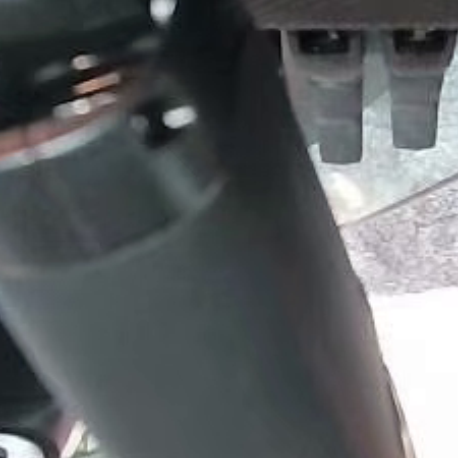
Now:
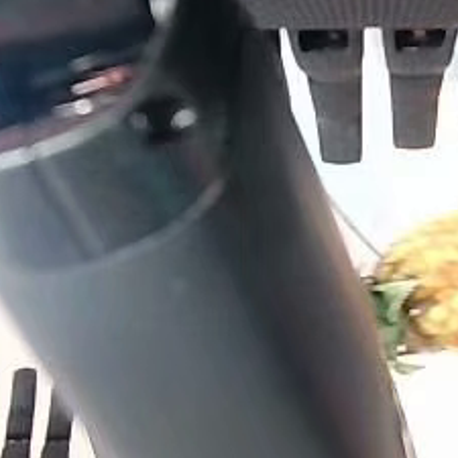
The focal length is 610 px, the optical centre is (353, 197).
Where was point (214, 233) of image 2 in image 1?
on the gripper
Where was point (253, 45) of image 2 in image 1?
on the gripper
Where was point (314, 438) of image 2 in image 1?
moved
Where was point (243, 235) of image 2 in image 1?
on the gripper
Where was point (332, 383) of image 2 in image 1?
on the gripper
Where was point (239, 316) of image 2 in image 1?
on the gripper
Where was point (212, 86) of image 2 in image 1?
on the gripper
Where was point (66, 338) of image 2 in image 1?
on the gripper
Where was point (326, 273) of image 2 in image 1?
on the gripper
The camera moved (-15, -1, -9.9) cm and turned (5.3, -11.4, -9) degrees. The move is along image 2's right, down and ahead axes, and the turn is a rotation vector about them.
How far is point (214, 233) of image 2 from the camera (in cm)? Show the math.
Same point in image 1: it moves with the camera, so can't triangulate
Depth: about 7.5 cm
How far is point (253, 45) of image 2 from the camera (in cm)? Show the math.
Same point in image 1: it moves with the camera, so can't triangulate
Depth: about 7.3 cm
